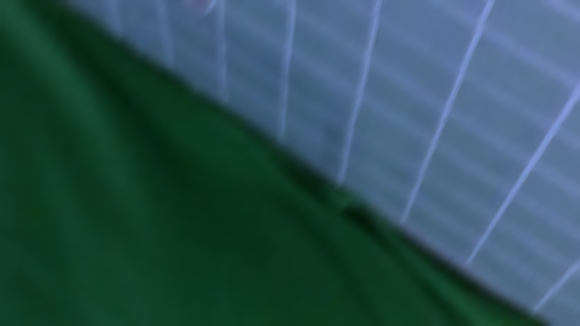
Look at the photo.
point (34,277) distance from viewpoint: 65 cm.
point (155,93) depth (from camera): 69 cm.
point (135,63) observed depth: 70 cm.
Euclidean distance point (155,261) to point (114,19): 18 cm.
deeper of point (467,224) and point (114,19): Point (114,19).
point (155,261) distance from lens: 65 cm.
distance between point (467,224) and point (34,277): 29 cm.
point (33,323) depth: 63 cm.
